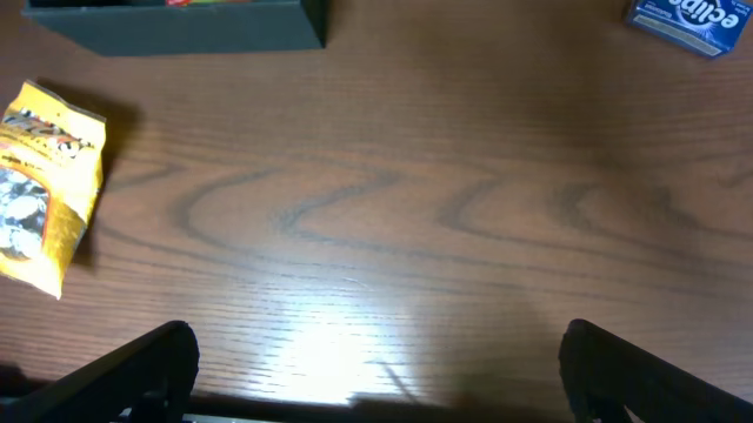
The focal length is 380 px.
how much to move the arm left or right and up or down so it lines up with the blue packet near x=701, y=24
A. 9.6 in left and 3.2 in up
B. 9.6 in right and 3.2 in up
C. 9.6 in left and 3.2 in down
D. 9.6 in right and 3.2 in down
B.

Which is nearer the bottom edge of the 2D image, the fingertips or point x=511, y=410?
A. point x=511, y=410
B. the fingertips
A.

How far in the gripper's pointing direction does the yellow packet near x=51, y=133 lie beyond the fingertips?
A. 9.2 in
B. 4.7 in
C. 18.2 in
A.

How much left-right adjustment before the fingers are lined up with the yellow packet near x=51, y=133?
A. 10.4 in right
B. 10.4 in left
B.

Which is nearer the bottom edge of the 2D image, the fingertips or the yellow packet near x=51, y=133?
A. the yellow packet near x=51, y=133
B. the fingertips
B.

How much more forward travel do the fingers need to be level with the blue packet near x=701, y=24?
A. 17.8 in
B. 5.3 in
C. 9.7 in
C.

